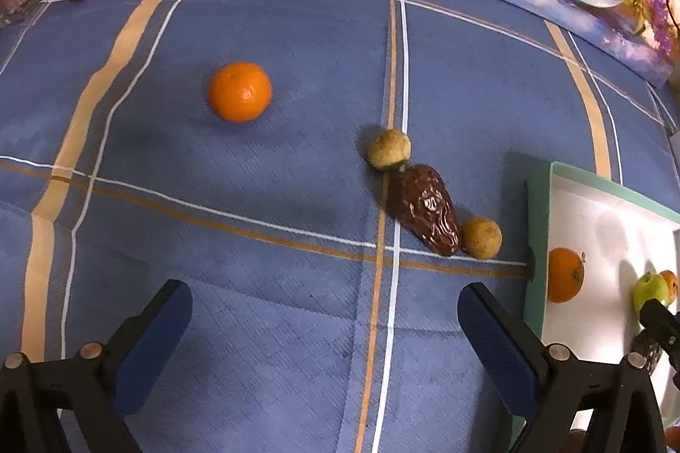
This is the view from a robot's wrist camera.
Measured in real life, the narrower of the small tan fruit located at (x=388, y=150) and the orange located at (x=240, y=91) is the small tan fruit.
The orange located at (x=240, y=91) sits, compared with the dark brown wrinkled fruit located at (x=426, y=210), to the left in the photo.
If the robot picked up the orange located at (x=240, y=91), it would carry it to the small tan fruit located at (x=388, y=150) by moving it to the right in the frame.
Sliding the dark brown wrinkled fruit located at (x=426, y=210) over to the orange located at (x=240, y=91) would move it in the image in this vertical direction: up.
